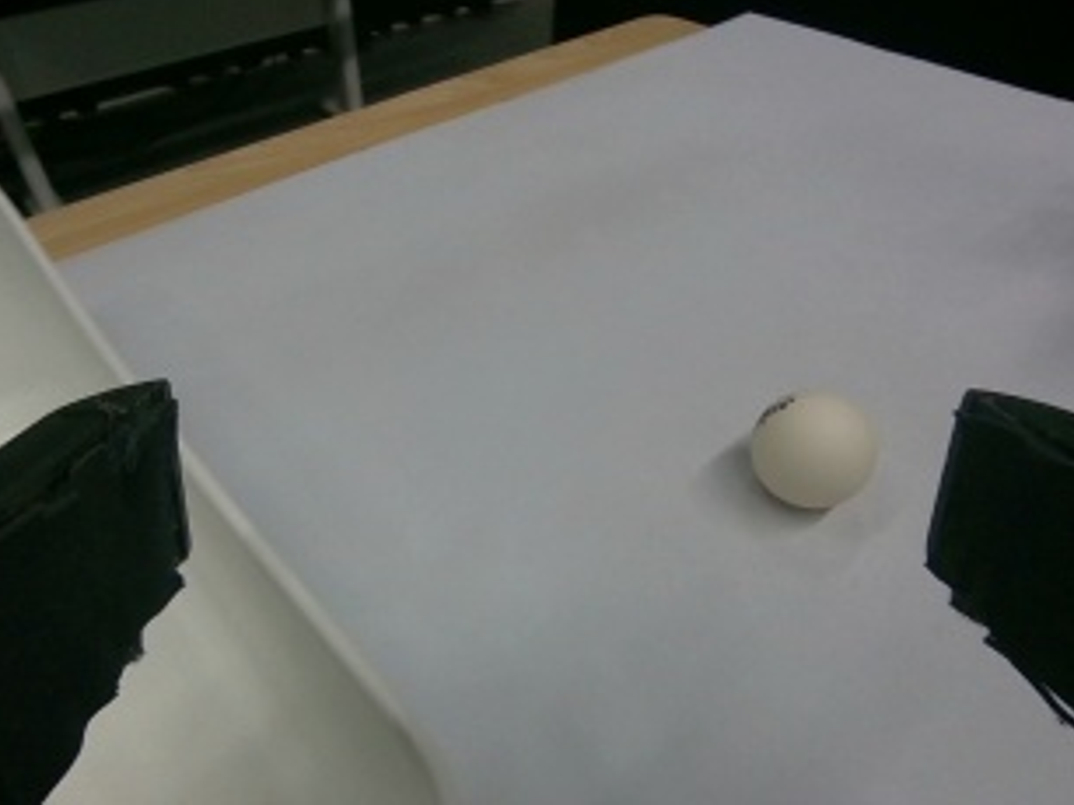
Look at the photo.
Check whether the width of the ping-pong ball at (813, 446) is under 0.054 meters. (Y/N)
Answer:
Y.
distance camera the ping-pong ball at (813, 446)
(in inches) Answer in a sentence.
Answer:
From where the picture was taken, the ping-pong ball at (813, 446) is about 9.6 inches away.
